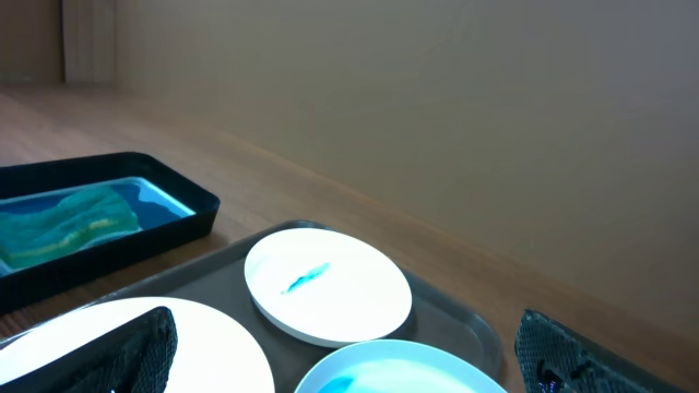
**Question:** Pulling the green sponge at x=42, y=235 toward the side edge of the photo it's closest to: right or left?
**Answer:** left

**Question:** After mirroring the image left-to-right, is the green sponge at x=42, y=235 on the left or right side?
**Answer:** right

